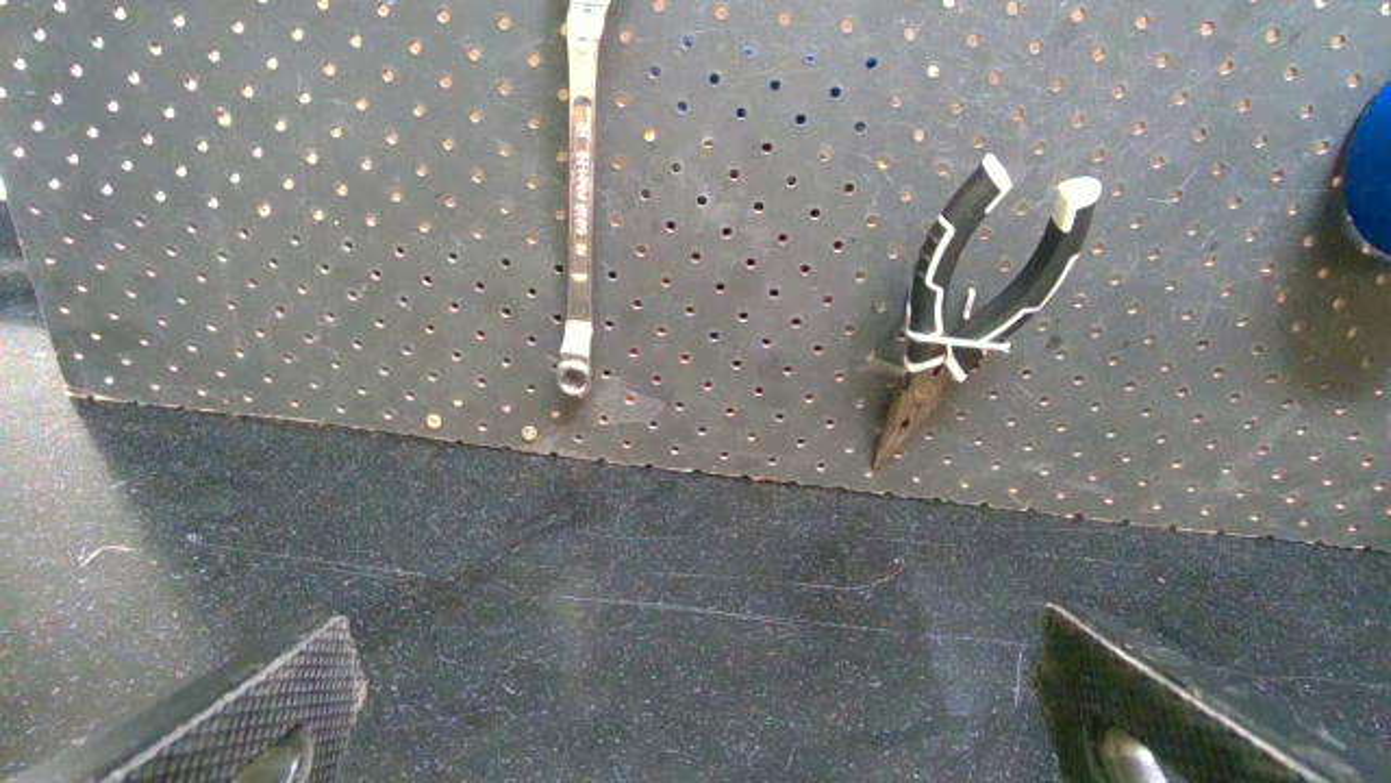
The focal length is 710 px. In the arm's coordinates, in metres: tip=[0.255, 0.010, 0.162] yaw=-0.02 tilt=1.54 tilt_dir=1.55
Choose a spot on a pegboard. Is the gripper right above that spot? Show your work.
Pegboard: at (287, 159)
Going straight down, the gripper lands: below the picture
Offset right in the picture: about -0.200 m
Offset up in the picture: about 0.256 m
Picture right, in the arm's axes = (cos(yaw), sin(yaw)) = (cos(-0.02), sin(-0.02)) = (1.000, -0.020)
Picture up, in the arm's axes = (-sin(yaw), cos(yaw)) = (0.020, 1.000)
Move = offset right * picture right + offset up * picture up = -0.200 * (1.000, -0.020) + 0.256 * (0.020, 1.000) = (-0.195, 0.260) m
Goal = tip + move = (0.255, 0.010) + (-0.195, 0.260) = (0.060, 0.270) m
Distance to move = sqrt((-0.195)^2 + 0.260^2) = 0.325 m
Lined up (within 0.02 m)? 0.325 >= 0.02, so no
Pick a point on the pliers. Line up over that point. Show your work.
Pliers: at (953, 338)
Going straight down, the gripper lands: below the picture
Offset right in the picture: about 0.109 m
Offset up in the picture: about 0.218 m
Picture right, in the arm's axes = (cos(yaw), sin(yaw)) = (cos(-0.02), sin(-0.02)) = (1.000, -0.020)
Picture up, in the arm's axes = (-sin(yaw), cos(yaw)) = (0.020, 1.000)
Move = offset right * picture right + offset up * picture up = 0.109 * (1.000, -0.020) + 0.218 * (0.020, 1.000) = (0.113, 0.216) m
Goal = tip + move = (0.255, 0.010) + (0.113, 0.216) = (0.368, 0.226) m
Distance to move = sqrt(0.113^2 + 0.216^2) = 0.244 m
Lined up before the move (within 0.02 m)? 0.244 >= 0.02, so no
